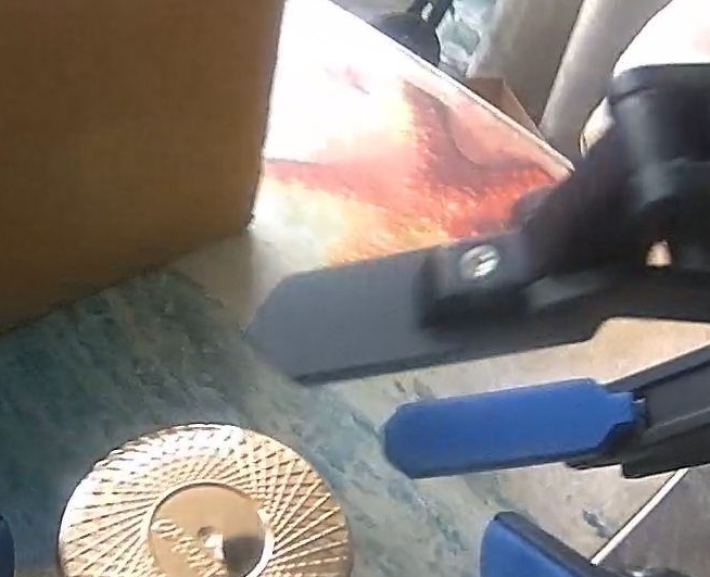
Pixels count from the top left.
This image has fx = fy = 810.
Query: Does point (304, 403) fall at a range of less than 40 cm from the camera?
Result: yes
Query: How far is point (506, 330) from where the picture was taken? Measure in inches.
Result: Depth: 4.1 in.
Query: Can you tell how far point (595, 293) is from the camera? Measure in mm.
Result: I'd say 96 mm.
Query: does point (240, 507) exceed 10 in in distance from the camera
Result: no
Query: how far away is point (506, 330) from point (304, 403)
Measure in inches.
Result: Best guess: 5.7 in.
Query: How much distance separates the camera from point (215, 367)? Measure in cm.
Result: The depth is 24.6 cm.
